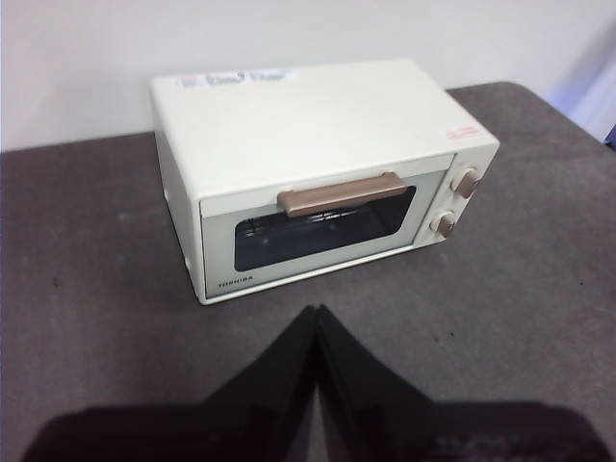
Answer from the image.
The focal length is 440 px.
How far must I translate sideways so my jaws align with the beige handle? Answer in a sentence.
The lateral move that lines the hand up with the beige handle is 5 millimetres right.

Would the hand remain short of the beige handle following a 450 millimetres forward move along its axis? Reply YES or NO.
NO.

